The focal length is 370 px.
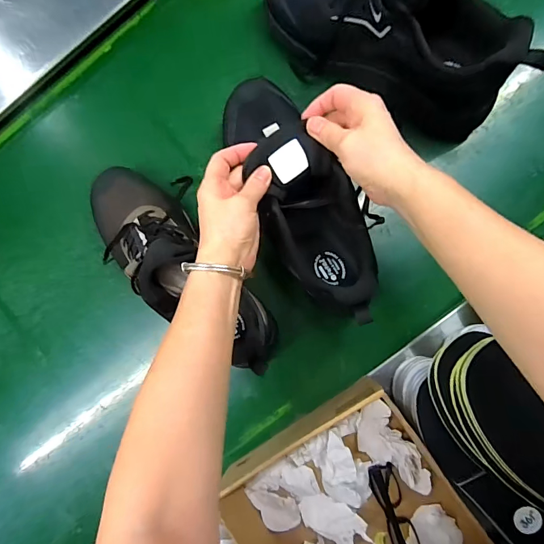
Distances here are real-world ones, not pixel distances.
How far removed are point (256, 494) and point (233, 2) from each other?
2.087 feet

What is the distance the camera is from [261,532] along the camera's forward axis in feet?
1.409

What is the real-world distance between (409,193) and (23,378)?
551 mm

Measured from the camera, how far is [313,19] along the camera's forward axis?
45.6 centimetres

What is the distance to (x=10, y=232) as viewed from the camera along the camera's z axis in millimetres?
533

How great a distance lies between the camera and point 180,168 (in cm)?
51.9

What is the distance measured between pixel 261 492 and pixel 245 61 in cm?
55.3

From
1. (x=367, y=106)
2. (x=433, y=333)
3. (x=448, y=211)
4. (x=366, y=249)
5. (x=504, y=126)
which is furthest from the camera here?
(x=504, y=126)

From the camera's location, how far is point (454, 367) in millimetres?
354

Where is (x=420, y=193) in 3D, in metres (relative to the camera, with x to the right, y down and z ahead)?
(0.119, -0.061, 0.312)

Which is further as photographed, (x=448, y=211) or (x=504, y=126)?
(x=504, y=126)

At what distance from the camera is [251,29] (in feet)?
1.733

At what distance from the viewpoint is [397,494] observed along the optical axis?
429 mm

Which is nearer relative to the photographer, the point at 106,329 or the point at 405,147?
the point at 405,147

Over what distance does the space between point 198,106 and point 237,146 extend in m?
0.183

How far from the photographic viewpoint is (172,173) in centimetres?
51.7

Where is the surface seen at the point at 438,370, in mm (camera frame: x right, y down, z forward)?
(162, 98, 358)

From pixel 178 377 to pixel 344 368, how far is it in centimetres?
27.4

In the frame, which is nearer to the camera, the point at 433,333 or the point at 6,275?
the point at 433,333

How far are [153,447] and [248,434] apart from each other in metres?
0.275

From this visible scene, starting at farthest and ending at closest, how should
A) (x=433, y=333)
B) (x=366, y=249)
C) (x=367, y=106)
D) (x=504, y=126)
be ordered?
(x=504, y=126) → (x=433, y=333) → (x=366, y=249) → (x=367, y=106)

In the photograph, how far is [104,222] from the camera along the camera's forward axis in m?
0.462

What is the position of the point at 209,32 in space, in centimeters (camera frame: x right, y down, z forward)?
(-8.3, -31.2, 53.3)
